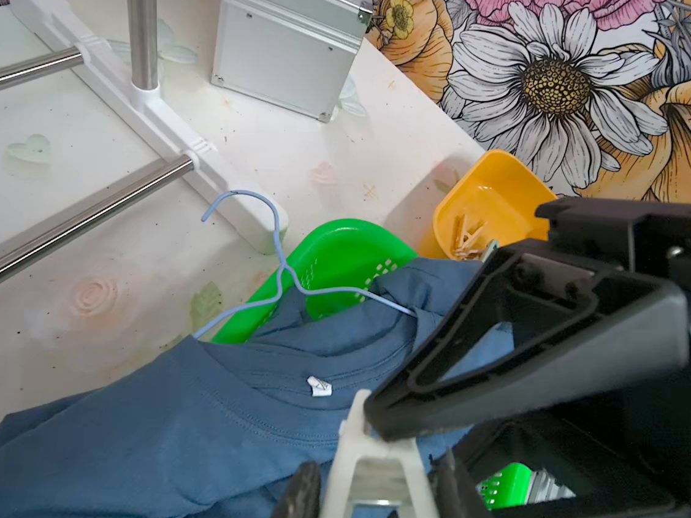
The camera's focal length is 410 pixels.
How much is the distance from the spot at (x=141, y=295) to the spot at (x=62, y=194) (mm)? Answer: 123 millimetres
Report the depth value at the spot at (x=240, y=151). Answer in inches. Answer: 20.4 inches
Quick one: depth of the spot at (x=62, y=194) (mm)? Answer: 423 millimetres
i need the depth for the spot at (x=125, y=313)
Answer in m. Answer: 0.392 metres
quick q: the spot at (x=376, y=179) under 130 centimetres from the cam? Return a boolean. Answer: True
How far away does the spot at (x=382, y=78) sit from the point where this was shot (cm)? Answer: 69.0 centimetres
